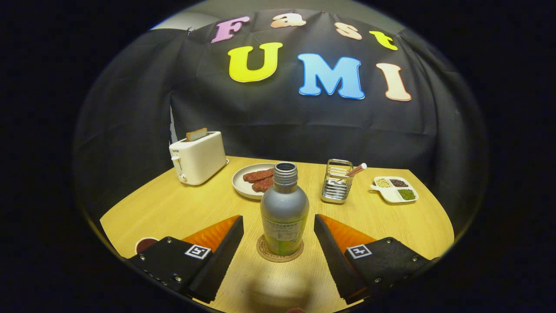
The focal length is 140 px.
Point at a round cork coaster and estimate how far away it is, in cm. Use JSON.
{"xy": [279, 258], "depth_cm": 20.0}
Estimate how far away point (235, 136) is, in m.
0.785
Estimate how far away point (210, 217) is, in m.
0.304
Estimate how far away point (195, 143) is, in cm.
41.4
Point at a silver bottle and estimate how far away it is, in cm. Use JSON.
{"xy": [284, 208], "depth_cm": 14.3}
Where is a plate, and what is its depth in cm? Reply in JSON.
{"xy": [243, 182], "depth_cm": 43.9}
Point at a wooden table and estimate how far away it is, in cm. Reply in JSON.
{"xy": [391, 221], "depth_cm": 24.2}
